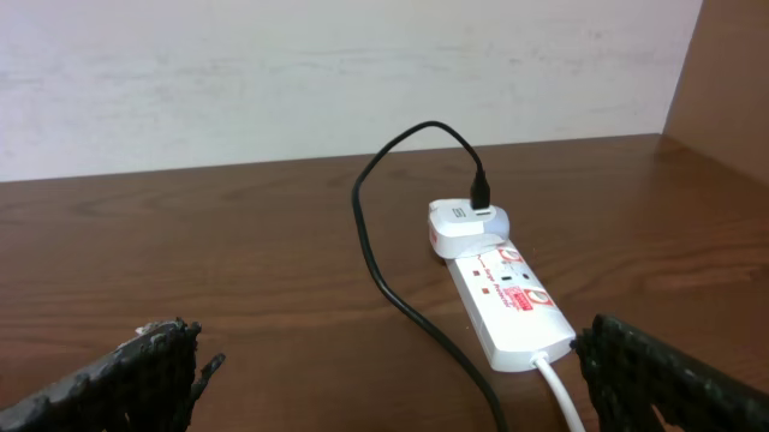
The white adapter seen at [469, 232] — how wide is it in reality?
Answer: Best guess: 5.1 centimetres.
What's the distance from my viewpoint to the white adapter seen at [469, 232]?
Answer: I'd estimate 34.3 centimetres.
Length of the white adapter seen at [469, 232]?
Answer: Looks like 7.2 centimetres.
